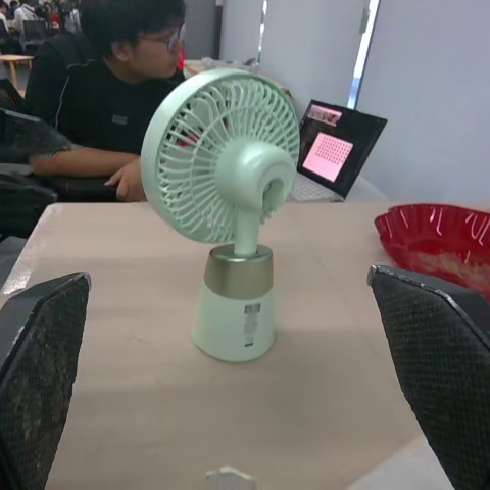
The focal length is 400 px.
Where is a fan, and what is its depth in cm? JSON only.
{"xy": [221, 147], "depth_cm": 30.2}
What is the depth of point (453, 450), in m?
0.069
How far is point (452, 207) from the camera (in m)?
0.589
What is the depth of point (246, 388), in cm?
34.3
